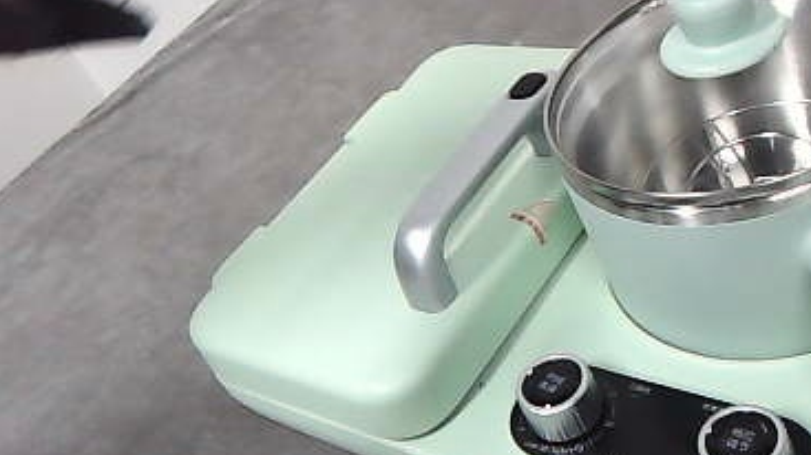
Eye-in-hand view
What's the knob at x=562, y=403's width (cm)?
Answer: Approx. 3.3 cm.
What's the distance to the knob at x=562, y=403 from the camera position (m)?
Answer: Approx. 0.411 m.
